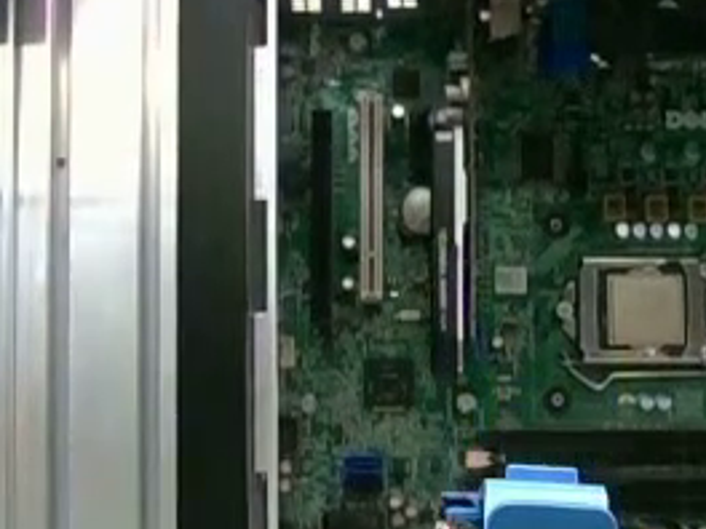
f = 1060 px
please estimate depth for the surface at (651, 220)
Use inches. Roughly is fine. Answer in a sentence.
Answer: The distance from the camera to the surface at (651, 220) is 17 inches.
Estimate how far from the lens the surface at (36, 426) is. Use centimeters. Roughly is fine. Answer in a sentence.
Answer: Along the camera's viewing axis, the surface at (36, 426) is 47 centimeters out.
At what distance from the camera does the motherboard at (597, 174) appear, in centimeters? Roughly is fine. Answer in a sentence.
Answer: Along the camera's viewing axis, the motherboard at (597, 174) is 46 centimeters out.
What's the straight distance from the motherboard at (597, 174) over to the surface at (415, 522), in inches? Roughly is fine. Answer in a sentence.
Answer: The distance of the motherboard at (597, 174) from the surface at (415, 522) is about 7 inches.
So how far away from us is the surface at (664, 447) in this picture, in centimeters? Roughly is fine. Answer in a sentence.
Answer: Measured from the camera, the surface at (664, 447) is 43 centimeters away.
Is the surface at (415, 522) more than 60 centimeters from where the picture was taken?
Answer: Nope.
